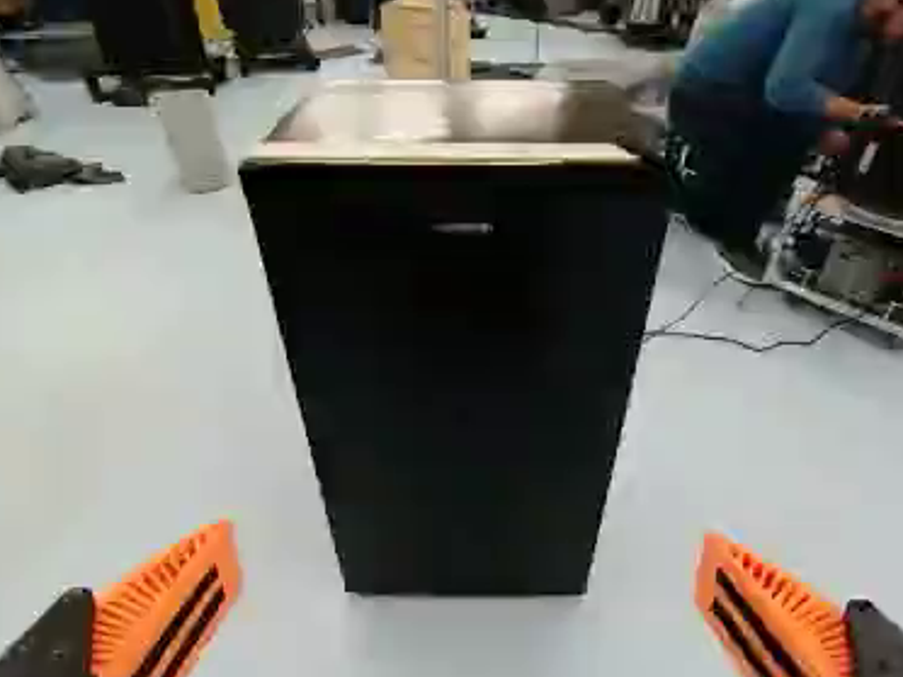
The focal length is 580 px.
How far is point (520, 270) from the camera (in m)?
0.642
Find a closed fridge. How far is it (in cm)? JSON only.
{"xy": [457, 173], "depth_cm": 58.4}
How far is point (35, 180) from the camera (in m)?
2.691
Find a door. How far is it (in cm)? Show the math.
Pixel: (457, 389)
Opposite edges: (294, 379), (629, 379)
Size in the image = 629 - 294 = 335 px
Actual size ≈ 43.1 cm
Distance from the camera = focal length × actual size / size in the image = 580 × 43.1 / 335 = 74.6 cm
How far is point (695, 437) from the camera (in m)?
1.411
